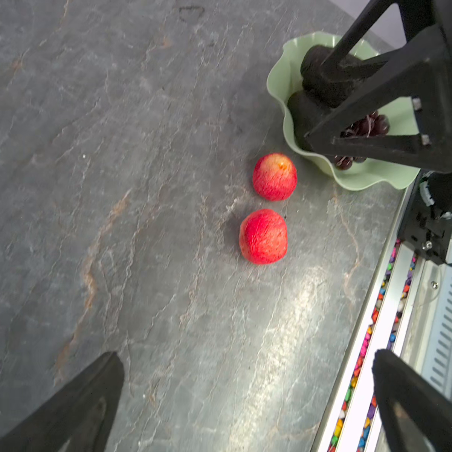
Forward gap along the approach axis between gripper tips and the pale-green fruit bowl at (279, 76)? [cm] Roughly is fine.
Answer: 29 cm
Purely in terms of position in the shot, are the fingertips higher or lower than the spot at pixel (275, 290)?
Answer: Lower
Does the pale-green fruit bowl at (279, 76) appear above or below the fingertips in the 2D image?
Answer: Above
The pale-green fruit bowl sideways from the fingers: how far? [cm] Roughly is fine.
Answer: Right by 5 cm
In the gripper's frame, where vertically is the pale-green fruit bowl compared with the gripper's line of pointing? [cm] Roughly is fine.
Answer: Up by 10 cm
